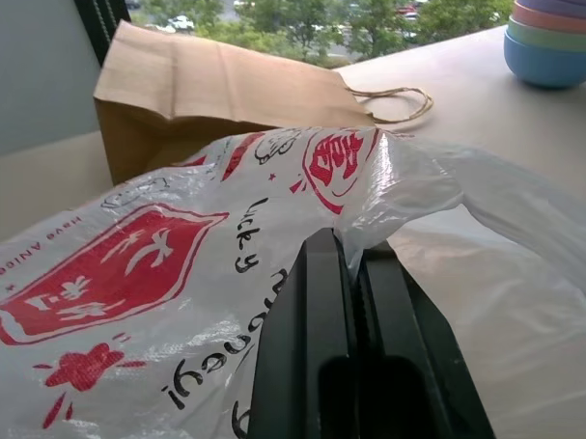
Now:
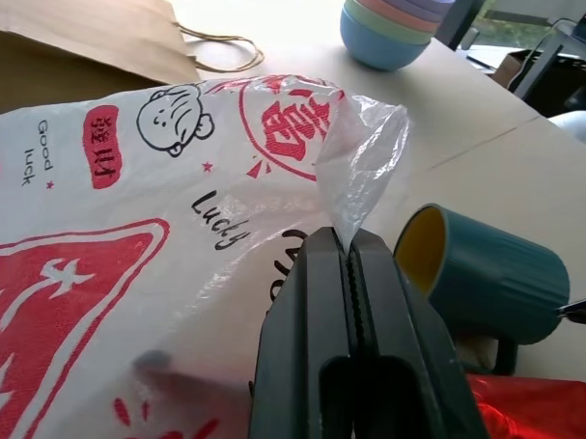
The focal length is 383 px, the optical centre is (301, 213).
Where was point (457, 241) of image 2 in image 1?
out of view
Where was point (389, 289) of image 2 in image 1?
on the gripper
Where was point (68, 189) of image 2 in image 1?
hidden
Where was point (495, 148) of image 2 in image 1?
out of view
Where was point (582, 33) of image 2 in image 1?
out of view
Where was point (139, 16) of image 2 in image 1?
[319, 89]
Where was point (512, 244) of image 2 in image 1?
out of view
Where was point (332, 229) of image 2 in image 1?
on the gripper
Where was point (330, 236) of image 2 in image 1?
on the gripper
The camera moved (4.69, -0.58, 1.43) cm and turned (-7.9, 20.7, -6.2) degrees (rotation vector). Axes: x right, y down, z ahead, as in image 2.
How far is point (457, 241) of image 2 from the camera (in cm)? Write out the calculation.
Same point in image 1: out of view, so can't triangulate
Depth by eye: about 22.6 cm
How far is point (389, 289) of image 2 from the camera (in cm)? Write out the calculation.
Same point in image 1: it moves with the camera, so can't triangulate
Depth by eye: about 7.0 cm
